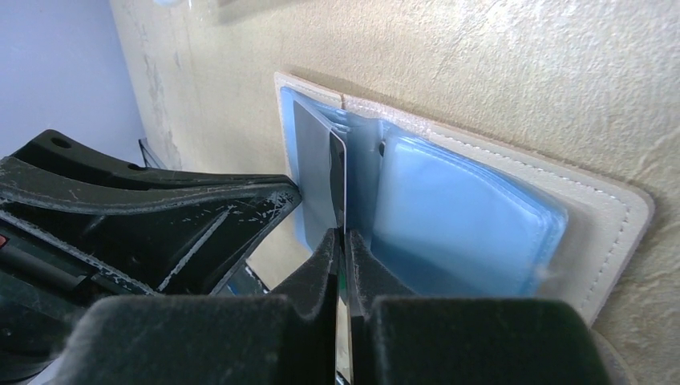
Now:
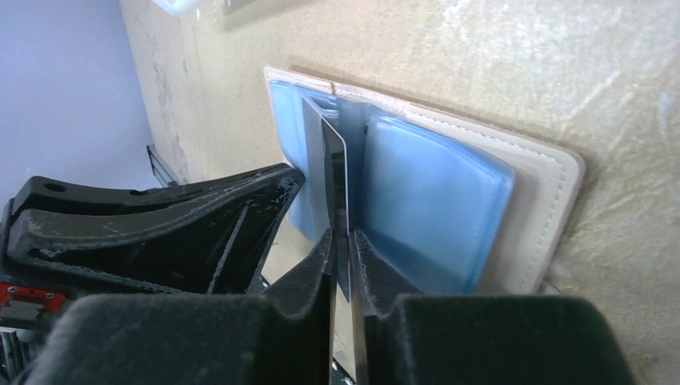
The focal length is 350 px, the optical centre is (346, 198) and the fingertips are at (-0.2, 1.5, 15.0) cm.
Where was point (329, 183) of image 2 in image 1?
[336, 196]
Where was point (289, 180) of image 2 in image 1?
[281, 197]
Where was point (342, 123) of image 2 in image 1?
[353, 139]
